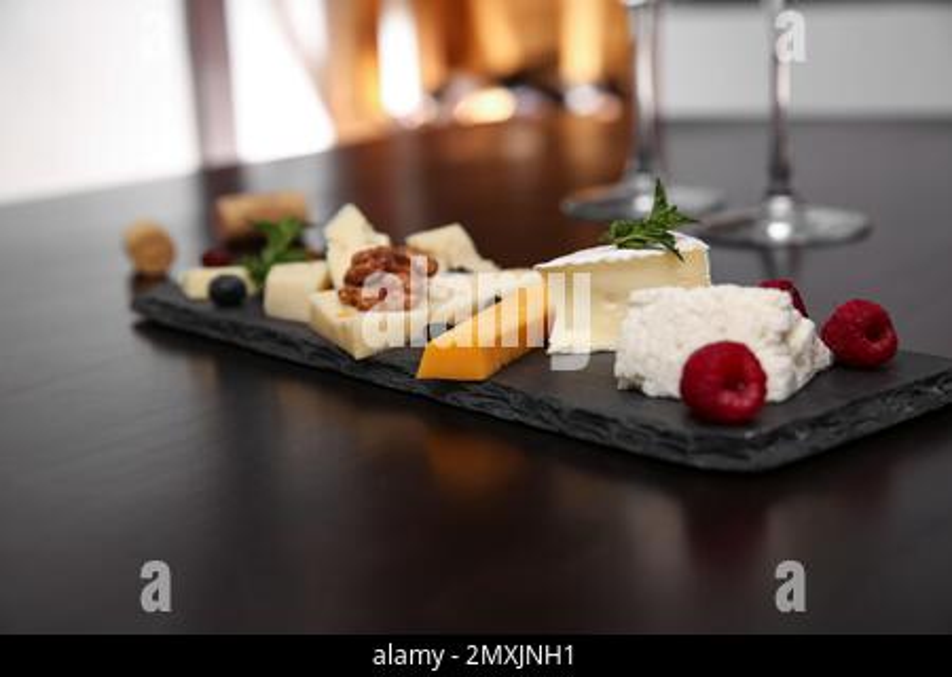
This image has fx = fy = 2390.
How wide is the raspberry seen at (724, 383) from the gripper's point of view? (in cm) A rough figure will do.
Somewhere near 2 cm.
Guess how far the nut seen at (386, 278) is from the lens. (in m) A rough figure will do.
Approximately 0.74 m.
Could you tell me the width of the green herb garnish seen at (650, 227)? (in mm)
Around 24 mm across.
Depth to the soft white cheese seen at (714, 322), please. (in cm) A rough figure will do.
Roughly 65 cm.
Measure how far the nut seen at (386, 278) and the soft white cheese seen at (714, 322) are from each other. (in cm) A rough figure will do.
Just about 13 cm.
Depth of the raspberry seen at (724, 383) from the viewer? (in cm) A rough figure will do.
Roughly 63 cm.
